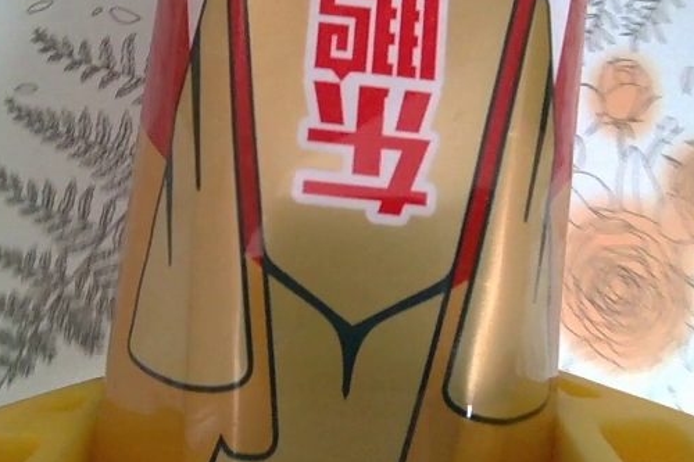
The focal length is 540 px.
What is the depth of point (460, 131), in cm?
6.3
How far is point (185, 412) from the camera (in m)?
0.063
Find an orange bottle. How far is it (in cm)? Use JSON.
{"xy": [333, 358], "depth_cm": 6.2}
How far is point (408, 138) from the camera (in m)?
0.062
